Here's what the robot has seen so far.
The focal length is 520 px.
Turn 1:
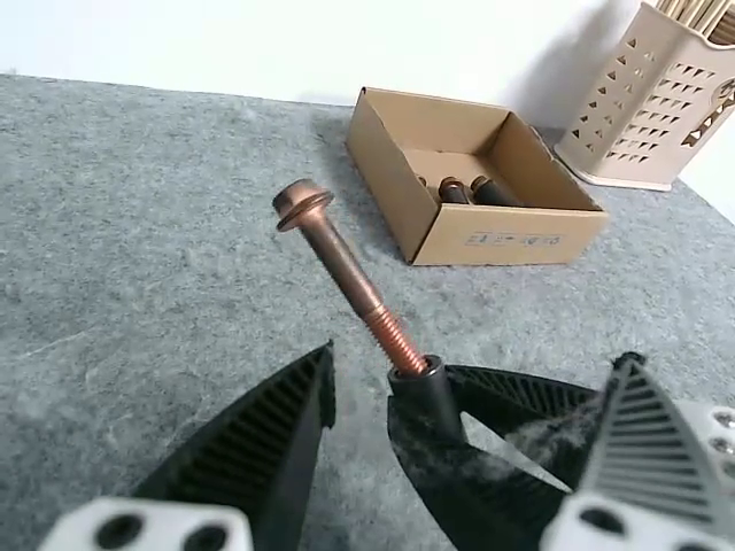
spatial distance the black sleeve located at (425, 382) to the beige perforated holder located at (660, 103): 0.46 metres
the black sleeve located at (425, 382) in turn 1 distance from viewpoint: 0.15 metres
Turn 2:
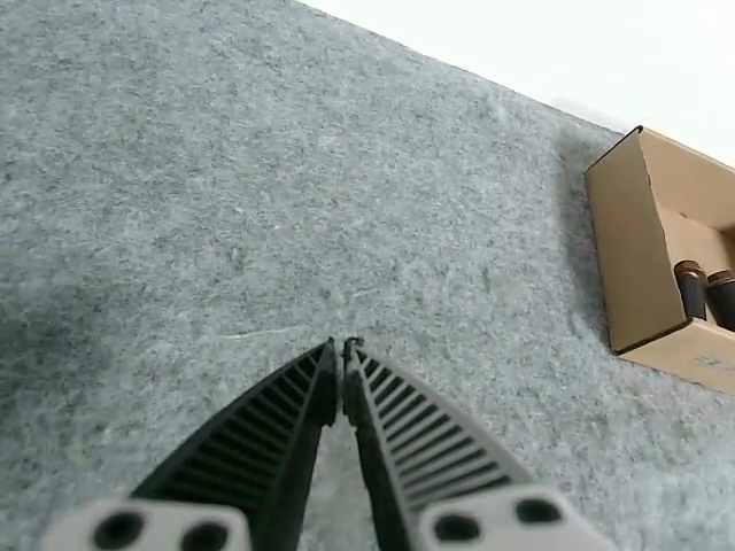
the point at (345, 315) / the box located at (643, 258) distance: 0.19 metres
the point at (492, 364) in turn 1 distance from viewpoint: 0.31 metres
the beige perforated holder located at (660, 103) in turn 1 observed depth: 0.48 metres
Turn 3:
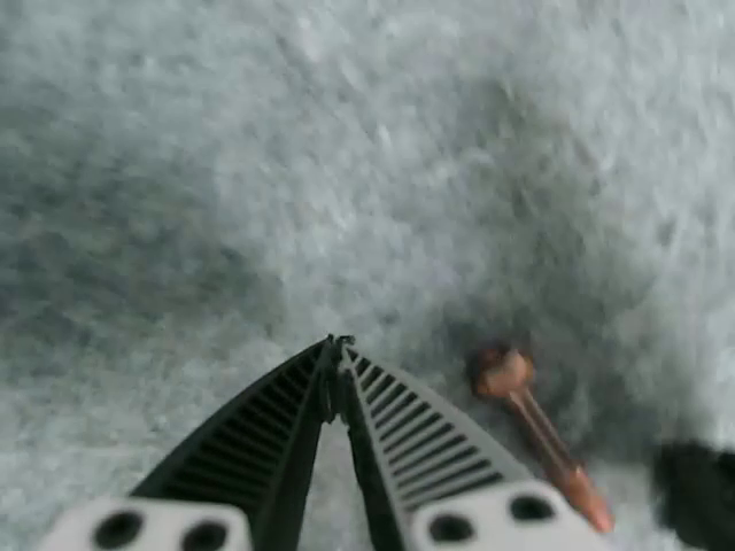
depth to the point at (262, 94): 0.15 metres
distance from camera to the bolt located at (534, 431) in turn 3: 0.16 metres
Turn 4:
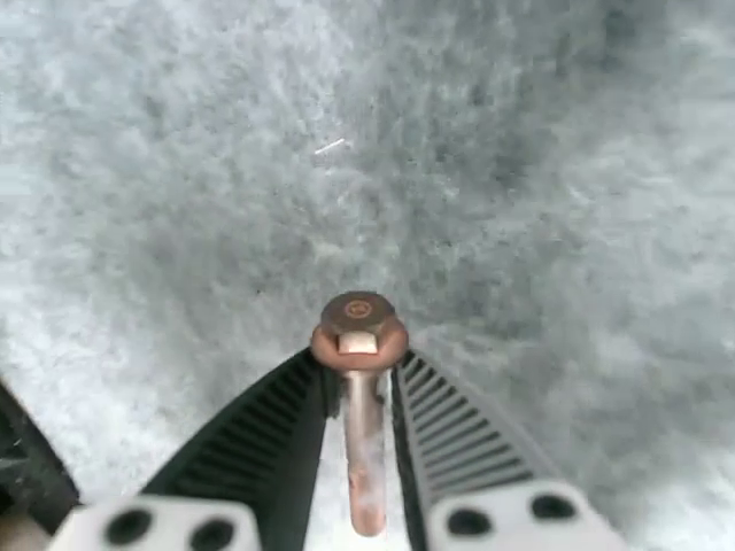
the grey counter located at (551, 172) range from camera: 0.13 metres
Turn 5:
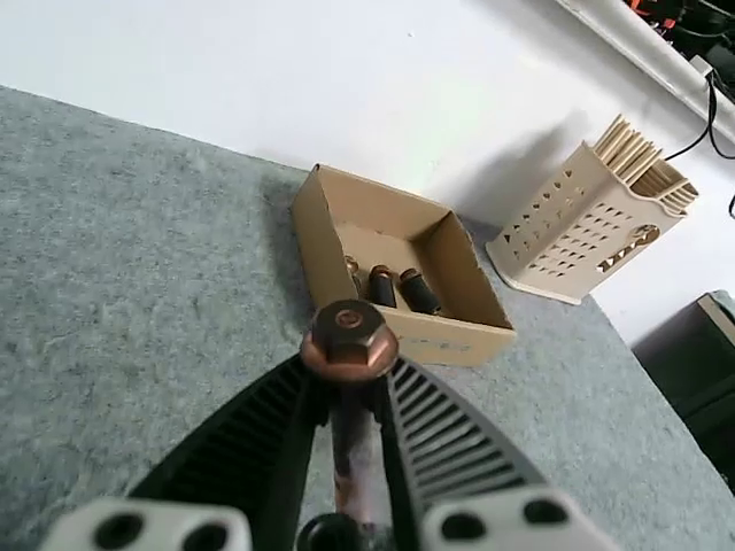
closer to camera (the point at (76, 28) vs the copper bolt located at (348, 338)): the copper bolt located at (348, 338)
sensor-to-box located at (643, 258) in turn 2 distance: 0.31 metres
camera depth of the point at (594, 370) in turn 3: 0.17 metres
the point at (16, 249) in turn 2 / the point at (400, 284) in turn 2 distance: 0.17 metres
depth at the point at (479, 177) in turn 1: 0.43 metres
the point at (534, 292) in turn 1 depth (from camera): 0.37 metres
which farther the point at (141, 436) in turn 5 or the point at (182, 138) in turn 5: the point at (182, 138) in turn 5
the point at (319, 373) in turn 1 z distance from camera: 0.12 metres
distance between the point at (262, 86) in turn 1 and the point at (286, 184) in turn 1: 0.12 metres
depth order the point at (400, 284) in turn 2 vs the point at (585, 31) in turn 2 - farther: the point at (585, 31) in turn 2
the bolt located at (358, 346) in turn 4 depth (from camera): 0.11 metres
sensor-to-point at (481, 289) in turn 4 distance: 0.15 metres
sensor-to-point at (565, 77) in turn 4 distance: 0.12 metres
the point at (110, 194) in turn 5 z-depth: 0.35 metres
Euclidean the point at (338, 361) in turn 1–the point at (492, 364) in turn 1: 0.10 metres
